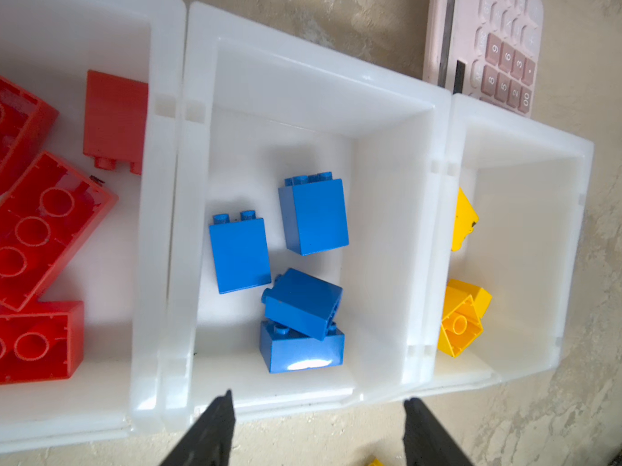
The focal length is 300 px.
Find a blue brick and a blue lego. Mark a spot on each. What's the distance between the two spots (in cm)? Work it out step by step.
Blue brick: at (303, 300), depth ~ 17.6 cm
Blue lego: at (240, 249), depth ~ 17.8 cm
Difference across the image ~ 4.6 cm
Depth difference = 17.8 - 17.6 = 0.2 cm
Total distance = sqrt(difference across the image**2 + depth difference**2) = sqrt(4.6**2 + 0.2**2) = 4.6 cm
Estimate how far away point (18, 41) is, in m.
0.125
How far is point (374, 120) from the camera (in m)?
0.167
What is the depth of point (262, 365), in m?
0.192
